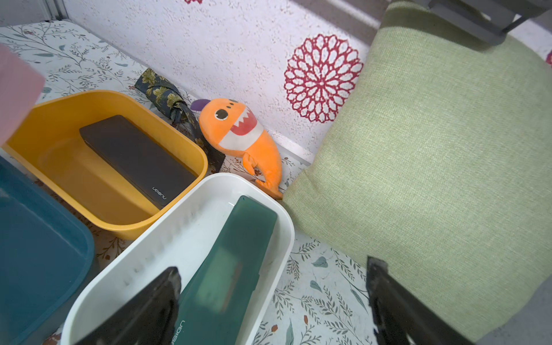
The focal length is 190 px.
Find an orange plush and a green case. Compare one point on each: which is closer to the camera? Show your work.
Orange plush: pixel (233, 130), depth ≈ 36.4 cm
Green case: pixel (215, 296), depth ≈ 22.9 cm
Depths: 22.9 < 36.4
Closer to the camera: green case
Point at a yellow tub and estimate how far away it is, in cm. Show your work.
Pixel: (47, 145)
Opposite edges: (69, 203), (145, 108)
Apparent size = sqrt((145 - 69)^2 + (203 - 108)^2) = 122 px
True size ≈ 18.0 cm
Depth = focal length * true size / apparent size = 190 * 18.0 / 122 = 28.0 cm
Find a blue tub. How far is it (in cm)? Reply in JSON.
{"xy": [49, 265], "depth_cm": 22.9}
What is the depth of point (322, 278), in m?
0.33
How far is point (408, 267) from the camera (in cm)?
30.1
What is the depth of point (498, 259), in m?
0.26
